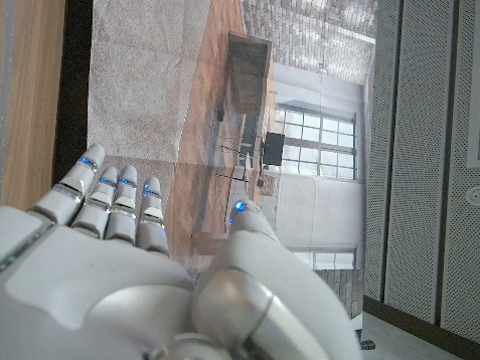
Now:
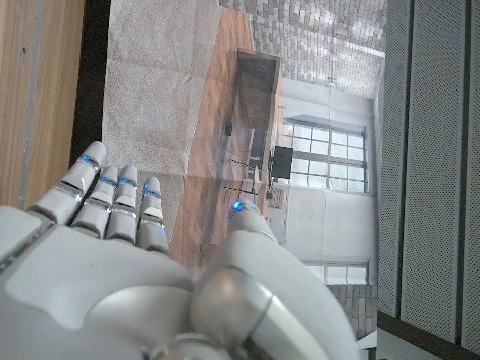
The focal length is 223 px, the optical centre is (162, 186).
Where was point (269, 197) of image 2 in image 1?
[260, 184]
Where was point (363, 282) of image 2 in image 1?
[350, 267]
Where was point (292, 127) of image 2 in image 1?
[284, 113]
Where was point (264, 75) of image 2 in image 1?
[255, 60]
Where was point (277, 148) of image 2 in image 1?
[269, 134]
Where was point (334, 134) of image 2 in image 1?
[325, 120]
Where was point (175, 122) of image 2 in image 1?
[165, 107]
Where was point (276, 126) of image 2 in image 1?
[268, 112]
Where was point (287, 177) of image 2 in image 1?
[278, 164]
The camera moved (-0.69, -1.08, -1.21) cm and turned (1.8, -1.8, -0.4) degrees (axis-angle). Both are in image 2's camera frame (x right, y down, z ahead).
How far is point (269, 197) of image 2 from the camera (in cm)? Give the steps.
Match in image 1: (260, 184)
Lens distortion: small
Without the rotation = (260, 184) rotated by (-1.8, 1.8, 0.4) degrees = (268, 192)
Parallax in y = 192 - 197 = -5 px, too small to triangulate
Estimated depth ≈ 57.0 cm
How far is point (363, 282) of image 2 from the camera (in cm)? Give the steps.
Match in image 1: (350, 267)
Lens distortion: small, but non-square pixels can throw off triangulation
Estimated depth ≈ 63.3 cm
